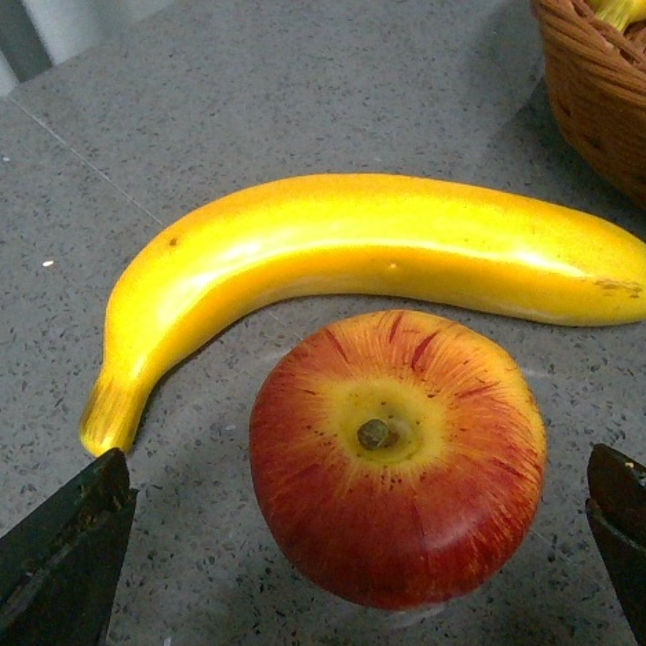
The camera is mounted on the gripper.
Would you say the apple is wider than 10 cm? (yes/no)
No
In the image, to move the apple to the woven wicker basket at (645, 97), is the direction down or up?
up
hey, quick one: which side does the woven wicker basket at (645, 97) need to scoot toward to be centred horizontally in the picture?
left
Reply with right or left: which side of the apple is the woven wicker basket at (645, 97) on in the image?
right
